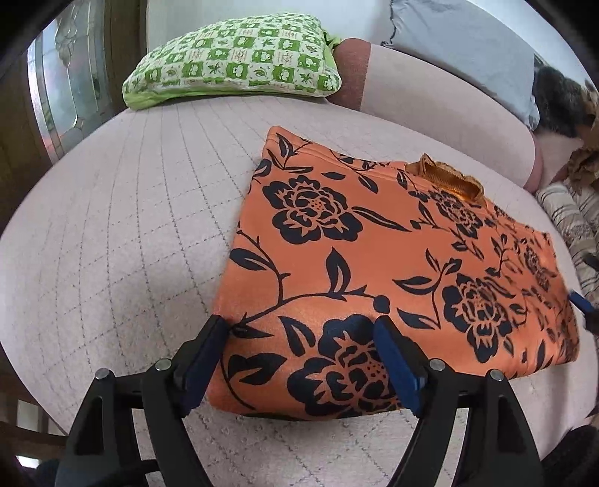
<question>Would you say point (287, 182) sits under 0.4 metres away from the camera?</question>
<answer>Yes.</answer>
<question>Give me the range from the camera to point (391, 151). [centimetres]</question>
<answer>Close to 33.7 centimetres.</answer>
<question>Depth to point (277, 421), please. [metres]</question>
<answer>Point (277, 421) sits about 0.104 metres away.</answer>
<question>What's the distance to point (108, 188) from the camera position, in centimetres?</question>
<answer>It's roughly 19.9 centimetres from the lens.</answer>
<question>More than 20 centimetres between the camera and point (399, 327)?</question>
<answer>No.</answer>
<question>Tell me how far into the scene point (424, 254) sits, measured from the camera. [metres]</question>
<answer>0.165 metres, roughly.</answer>
